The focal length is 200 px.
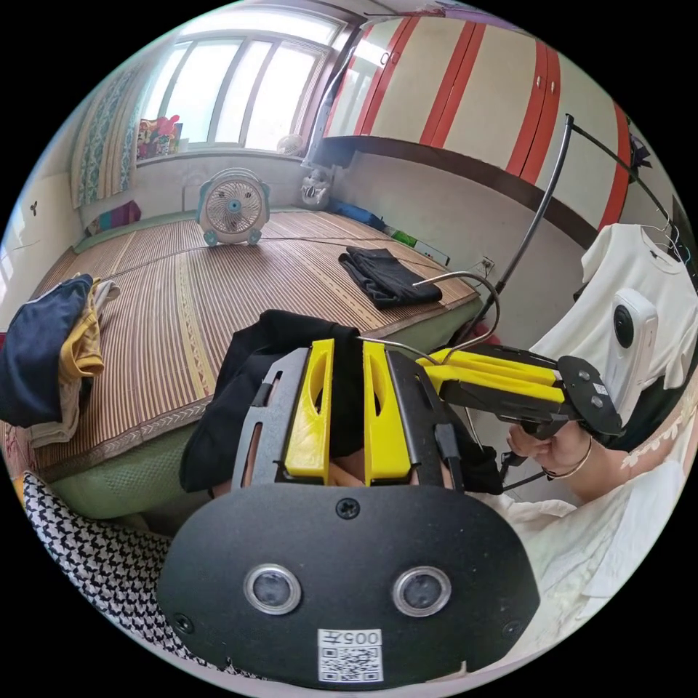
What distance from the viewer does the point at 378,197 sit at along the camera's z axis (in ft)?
5.47

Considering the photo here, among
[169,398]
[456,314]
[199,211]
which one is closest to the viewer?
[169,398]

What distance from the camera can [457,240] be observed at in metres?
1.38

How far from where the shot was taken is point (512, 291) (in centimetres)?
123.5

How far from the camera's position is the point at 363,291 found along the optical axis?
743mm

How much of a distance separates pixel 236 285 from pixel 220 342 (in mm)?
255

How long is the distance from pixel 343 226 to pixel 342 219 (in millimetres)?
292

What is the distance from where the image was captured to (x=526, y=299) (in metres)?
1.18

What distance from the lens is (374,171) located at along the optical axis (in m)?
1.56

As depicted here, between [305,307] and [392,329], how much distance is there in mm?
278

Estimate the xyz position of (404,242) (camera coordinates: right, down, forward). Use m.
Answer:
(0.484, -0.987, 1.648)

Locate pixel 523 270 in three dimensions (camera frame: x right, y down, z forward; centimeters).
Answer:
(128.3, -60.9, 111.3)

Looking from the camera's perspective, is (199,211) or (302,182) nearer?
(199,211)

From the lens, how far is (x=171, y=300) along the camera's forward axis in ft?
1.47

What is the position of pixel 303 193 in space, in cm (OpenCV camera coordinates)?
(-47.7, -160.9, 166.5)

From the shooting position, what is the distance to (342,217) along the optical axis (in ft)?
5.49

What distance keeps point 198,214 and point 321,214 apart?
1.31 metres

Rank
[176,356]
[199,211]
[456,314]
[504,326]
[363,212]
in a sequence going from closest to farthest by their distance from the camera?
1. [176,356]
2. [199,211]
3. [456,314]
4. [504,326]
5. [363,212]

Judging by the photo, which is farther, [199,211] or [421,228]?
[421,228]

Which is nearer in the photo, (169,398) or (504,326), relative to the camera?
(169,398)

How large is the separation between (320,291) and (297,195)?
72.58 inches

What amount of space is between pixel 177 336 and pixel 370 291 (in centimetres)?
60.8

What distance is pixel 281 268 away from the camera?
72.4cm
